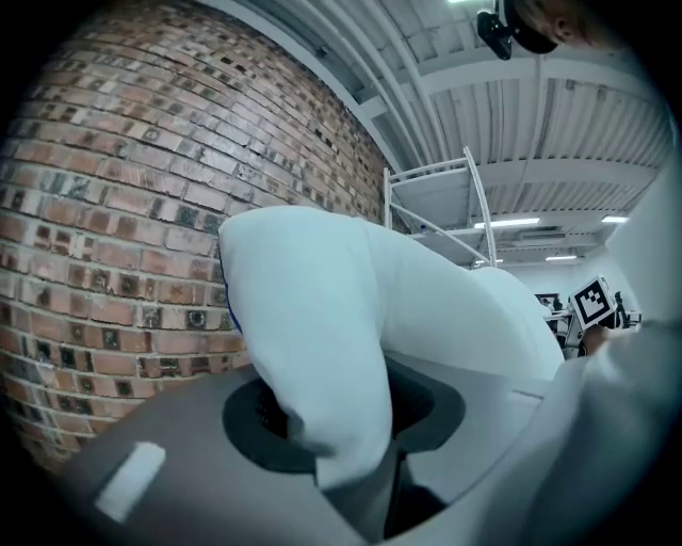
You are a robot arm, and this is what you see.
Q1. How much distance separates the camera from the point at (331, 161)?
A1. I'd estimate 28.0 inches.

Q2. Which of the point at (369, 202) and the point at (199, 222) is at the front, depth-wise?
A2. I'd say the point at (199, 222).

Q3. Which one is closer up, the point at (347, 134) or the point at (426, 174)?
A3. The point at (347, 134), it seems.

Q4. The point at (403, 214) vs the point at (229, 369), which is nearer the lens?
A4. That would be the point at (229, 369).

Q5. I want to know how far the point at (229, 369) is from the point at (369, 202).
A5. My estimate is 42.3 inches.

